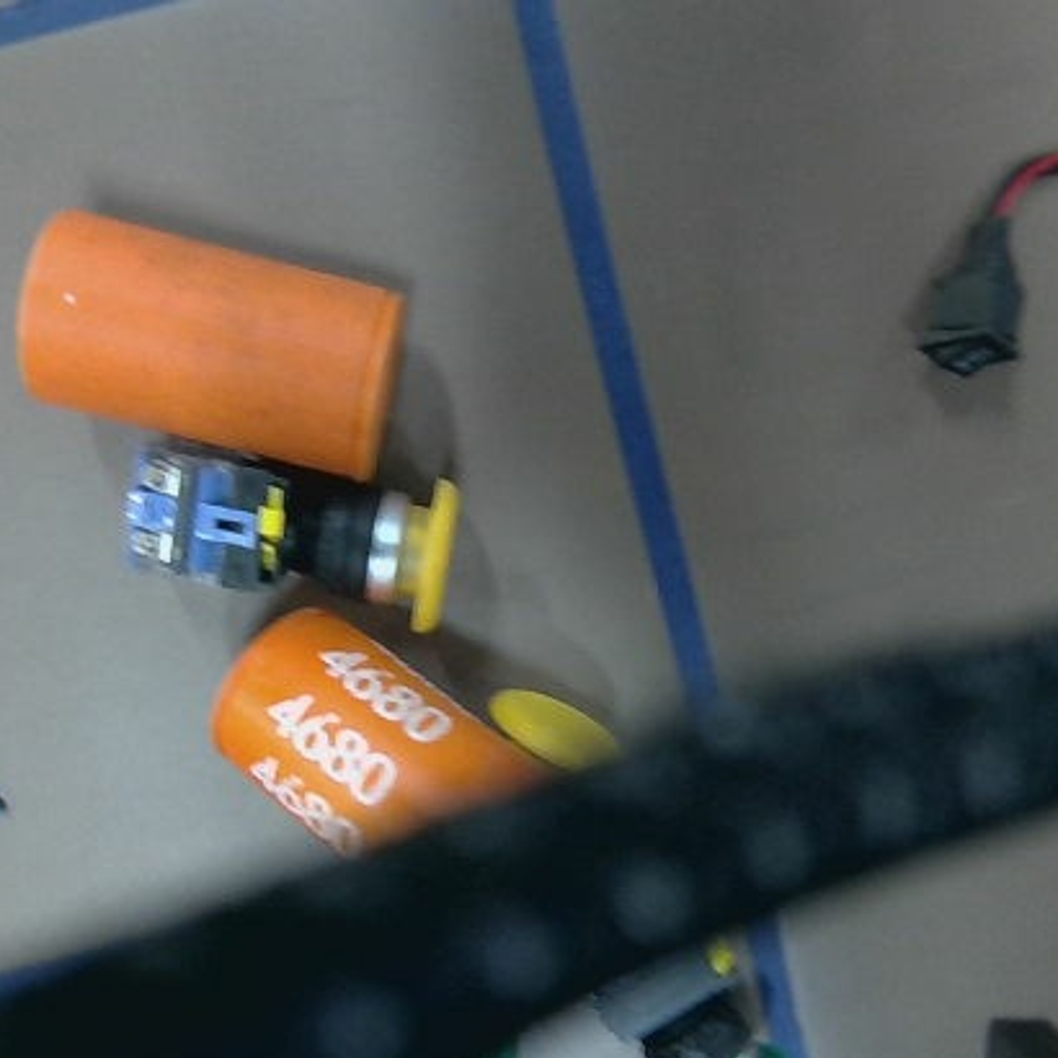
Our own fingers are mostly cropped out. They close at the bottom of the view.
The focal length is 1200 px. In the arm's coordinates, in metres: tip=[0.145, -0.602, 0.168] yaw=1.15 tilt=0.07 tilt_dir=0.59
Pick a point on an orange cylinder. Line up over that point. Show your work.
Orange cylinder: at (153, 329)
Spot straight below the gripper: (577, 922)
Error right in the image ≈ -0.085 m
Error up in the image ≈ 0.108 m
Image right, in the arm's axes = (cos(yaw), sin(yaw)) = (cos(1.15), sin(1.15)) = (0.408, 0.913)
Image up, in the arm's axes = (-sin(yaw), cos(yaw)) = (-0.913, 0.408)
Move = error right × image right + error up × image up = -0.085 × (0.408, 0.913) + 0.108 × (-0.913, 0.408) = (-0.133, -0.034) m
Target = tip + move = (0.145, -0.602) + (-0.133, -0.034) = (0.012, -0.636) m
Distance to move = √((-0.133)² + (-0.034)²) = 0.137 m
Lined up already (within 0.02 m)? 0.137 ≥ 0.02, so no
